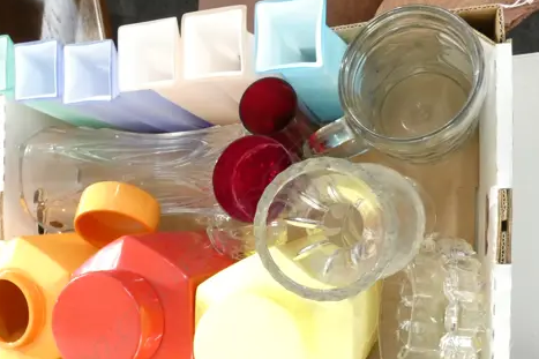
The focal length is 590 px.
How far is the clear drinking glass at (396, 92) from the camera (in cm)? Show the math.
Edges: (309, 153), (474, 31)
Physical size ≈ 16.8 cm
Size in the image = √((474 − 309)² + (153 − 31)²) = 205 px
Depth = focal length × physical size / size in the image = 590 × 16.8 / 205 = 48.4 cm
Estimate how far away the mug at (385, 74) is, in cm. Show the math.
Edges: (309, 153), (476, 33)
Physical size ≈ 16.8 cm
Size in the image = √((476 − 309)² + (153 − 33)²) = 206 px
Depth = focal length × physical size / size in the image = 590 × 16.8 / 206 = 48.1 cm
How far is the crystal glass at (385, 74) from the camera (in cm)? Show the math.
Edges: (309, 153), (476, 33)
Physical size ≈ 16.8 cm
Size in the image = √((476 − 309)² + (153 − 33)²) = 206 px
Depth = focal length × physical size / size in the image = 590 × 16.8 / 206 = 48.1 cm
